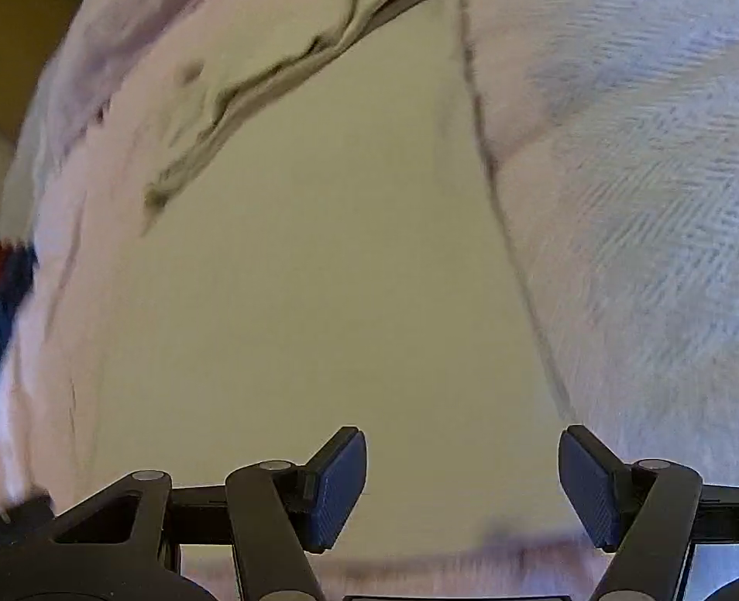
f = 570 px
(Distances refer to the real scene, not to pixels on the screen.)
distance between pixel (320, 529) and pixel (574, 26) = 10.6 inches.
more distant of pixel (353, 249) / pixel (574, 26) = Pixel (353, 249).
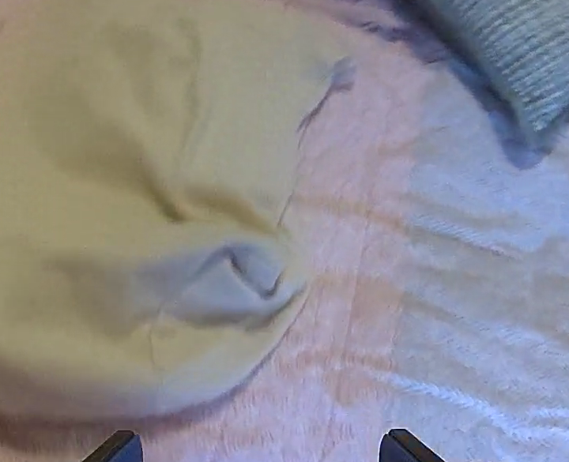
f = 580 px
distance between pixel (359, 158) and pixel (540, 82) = 8.6 inches.
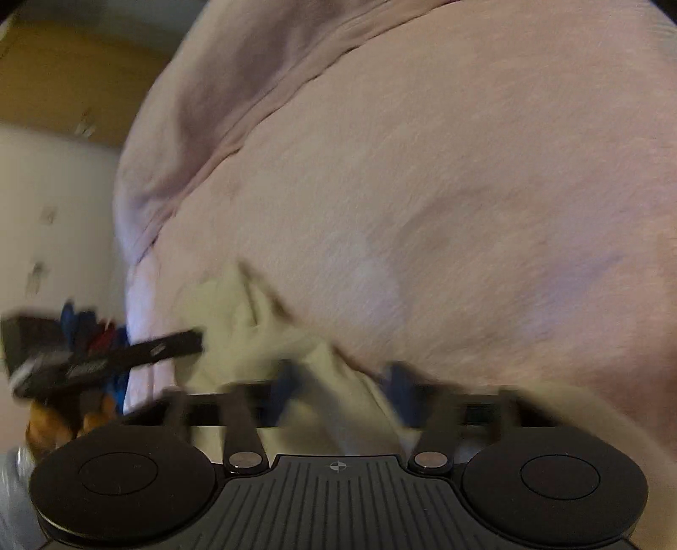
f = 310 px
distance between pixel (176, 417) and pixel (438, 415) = 2.8 inches.
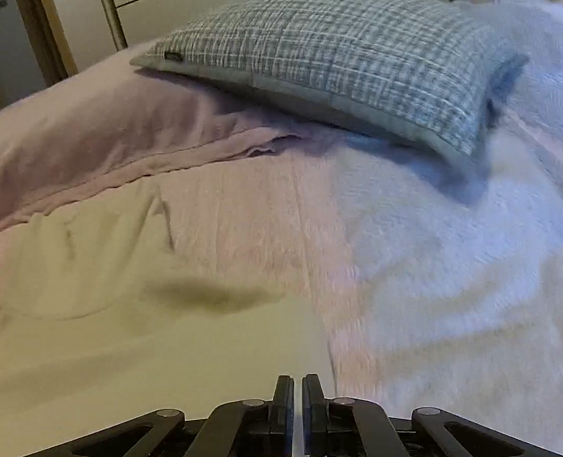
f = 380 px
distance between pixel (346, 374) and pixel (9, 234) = 16.4 inches.
